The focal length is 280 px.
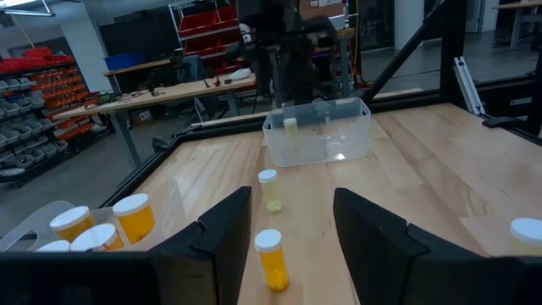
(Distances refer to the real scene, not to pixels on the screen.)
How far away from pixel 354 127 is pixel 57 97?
4.853 meters

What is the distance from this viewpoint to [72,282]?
0.114ft

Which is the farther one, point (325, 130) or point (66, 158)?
point (66, 158)

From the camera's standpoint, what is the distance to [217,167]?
58.9 centimetres

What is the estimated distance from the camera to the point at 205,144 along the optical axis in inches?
29.12

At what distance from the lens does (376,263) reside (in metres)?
0.074

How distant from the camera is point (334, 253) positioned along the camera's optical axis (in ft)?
1.028

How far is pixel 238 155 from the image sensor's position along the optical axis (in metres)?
0.628

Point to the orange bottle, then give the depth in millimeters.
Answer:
[271,259], 264 millimeters

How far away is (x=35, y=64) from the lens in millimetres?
3836

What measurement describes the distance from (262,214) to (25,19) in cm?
580.7

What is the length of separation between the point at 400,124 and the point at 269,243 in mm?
493

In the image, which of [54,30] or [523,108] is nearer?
[523,108]

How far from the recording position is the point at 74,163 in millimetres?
3631

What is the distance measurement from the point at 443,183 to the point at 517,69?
3.830m

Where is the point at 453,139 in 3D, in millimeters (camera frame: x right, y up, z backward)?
(337, 29, -508)

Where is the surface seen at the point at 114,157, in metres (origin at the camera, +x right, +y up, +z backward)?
(-2.051, -0.028, -3.528)

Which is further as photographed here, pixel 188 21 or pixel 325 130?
pixel 188 21
